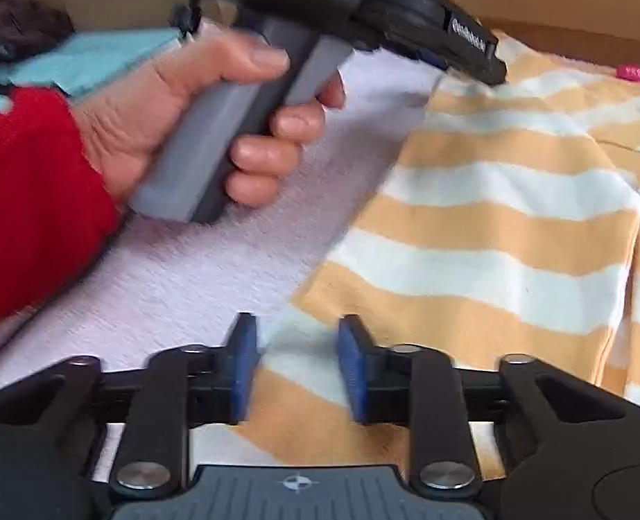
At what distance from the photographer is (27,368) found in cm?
19.1

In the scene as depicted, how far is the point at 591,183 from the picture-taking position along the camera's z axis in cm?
20.1

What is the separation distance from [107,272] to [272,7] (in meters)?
0.143

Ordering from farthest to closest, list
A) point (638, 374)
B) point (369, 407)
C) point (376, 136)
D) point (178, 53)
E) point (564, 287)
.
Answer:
point (376, 136) → point (178, 53) → point (564, 287) → point (638, 374) → point (369, 407)

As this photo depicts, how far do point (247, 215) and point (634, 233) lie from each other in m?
0.177

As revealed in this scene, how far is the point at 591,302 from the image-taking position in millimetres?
163

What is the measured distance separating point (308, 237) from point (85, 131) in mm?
111

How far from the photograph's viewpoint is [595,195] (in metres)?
0.196

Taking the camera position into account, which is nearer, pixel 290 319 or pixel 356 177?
pixel 290 319

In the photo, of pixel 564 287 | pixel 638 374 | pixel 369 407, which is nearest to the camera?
pixel 369 407

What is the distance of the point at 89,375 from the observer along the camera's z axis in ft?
0.279

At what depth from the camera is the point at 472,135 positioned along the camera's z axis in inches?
9.69

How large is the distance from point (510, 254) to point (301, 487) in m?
0.148

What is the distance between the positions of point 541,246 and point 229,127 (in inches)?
5.36

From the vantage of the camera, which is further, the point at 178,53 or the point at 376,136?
the point at 376,136

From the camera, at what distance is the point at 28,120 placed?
0.592ft

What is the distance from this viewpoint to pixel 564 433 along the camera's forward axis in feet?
0.213

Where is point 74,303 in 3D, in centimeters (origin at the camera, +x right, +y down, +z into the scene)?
(-11.2, 2.2, 21.9)

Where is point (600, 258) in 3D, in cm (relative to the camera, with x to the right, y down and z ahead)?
(10.5, 0.2, 17.4)

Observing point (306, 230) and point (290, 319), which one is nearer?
point (290, 319)

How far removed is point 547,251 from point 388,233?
6.5 cm

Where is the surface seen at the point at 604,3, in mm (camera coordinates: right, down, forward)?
(206, -175, 294)

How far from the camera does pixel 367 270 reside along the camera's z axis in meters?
0.197
